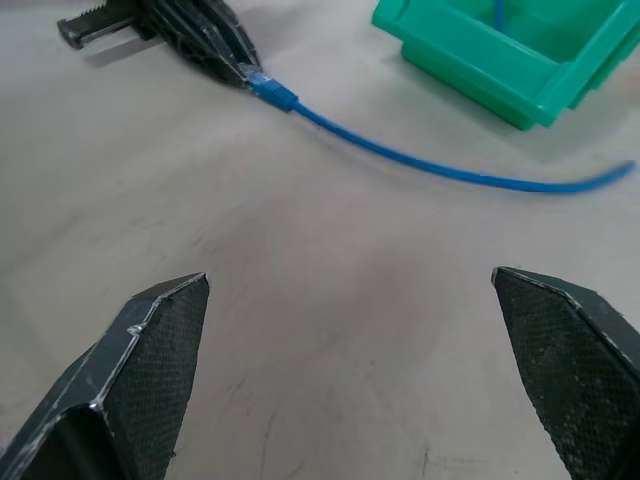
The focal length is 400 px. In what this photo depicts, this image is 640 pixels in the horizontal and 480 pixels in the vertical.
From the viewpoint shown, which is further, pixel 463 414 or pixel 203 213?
pixel 203 213

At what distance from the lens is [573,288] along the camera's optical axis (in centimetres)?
7.6

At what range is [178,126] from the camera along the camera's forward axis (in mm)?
192

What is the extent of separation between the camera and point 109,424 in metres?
0.057

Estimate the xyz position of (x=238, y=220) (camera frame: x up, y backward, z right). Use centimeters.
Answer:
(0.8, -16.5, -3.2)

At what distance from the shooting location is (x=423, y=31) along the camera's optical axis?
217mm

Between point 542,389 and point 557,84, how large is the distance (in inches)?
6.39

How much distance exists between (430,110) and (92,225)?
0.584ft

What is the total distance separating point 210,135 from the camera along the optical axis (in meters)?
0.192

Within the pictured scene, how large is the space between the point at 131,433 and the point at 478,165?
188mm

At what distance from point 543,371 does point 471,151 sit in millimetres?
147

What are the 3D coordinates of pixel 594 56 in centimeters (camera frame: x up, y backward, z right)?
(8.5, -18.1, 12.9)

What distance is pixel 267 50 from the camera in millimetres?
235

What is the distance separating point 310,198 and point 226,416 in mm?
95

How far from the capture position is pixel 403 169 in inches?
7.54

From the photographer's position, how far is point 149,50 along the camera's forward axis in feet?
0.730

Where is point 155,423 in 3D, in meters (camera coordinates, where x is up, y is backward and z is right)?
(-0.032, -0.069, -0.028)

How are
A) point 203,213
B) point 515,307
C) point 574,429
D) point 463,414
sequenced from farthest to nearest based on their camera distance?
1. point 203,213
2. point 463,414
3. point 515,307
4. point 574,429

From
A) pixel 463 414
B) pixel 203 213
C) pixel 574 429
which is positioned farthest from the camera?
pixel 203 213

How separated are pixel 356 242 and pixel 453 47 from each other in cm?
12.7

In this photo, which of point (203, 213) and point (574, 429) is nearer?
point (574, 429)

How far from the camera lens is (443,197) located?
183 millimetres
